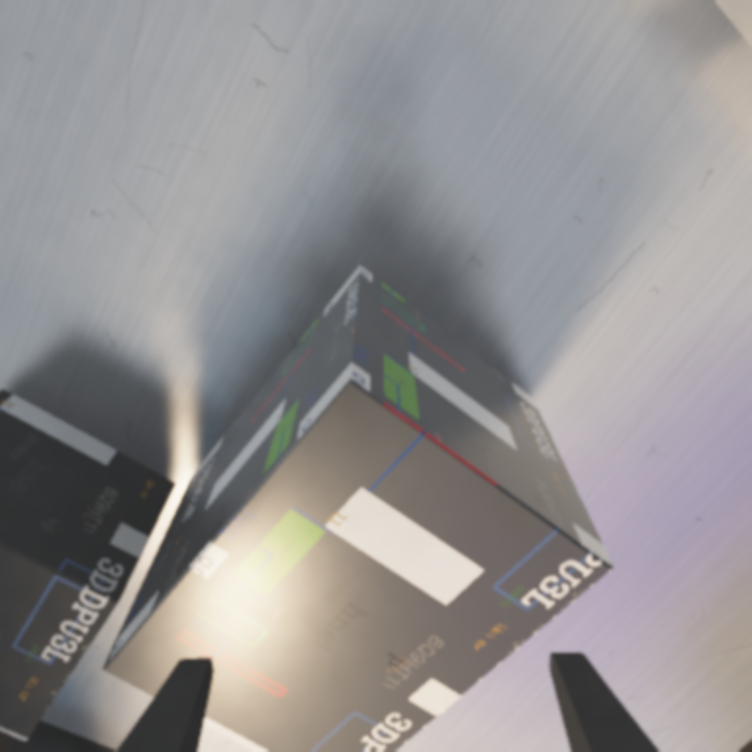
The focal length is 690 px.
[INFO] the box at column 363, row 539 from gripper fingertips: 0.028 m.
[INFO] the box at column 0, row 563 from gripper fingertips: 0.126 m.
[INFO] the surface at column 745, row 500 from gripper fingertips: 0.191 m.
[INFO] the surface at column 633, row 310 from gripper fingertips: 0.154 m.
